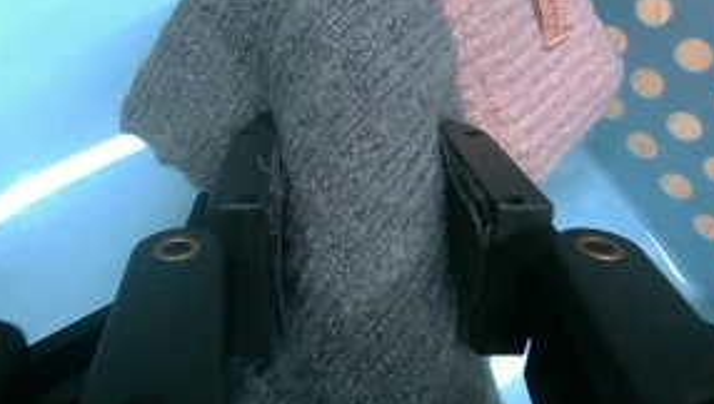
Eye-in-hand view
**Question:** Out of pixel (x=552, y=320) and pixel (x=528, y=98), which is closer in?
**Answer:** pixel (x=552, y=320)

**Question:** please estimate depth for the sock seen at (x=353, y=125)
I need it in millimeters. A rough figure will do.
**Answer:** 84

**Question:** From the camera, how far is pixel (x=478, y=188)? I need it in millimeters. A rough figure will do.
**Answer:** 82

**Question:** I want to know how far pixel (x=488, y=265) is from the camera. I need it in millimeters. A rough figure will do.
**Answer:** 79

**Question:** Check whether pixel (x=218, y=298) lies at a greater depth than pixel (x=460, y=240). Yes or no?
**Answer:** No

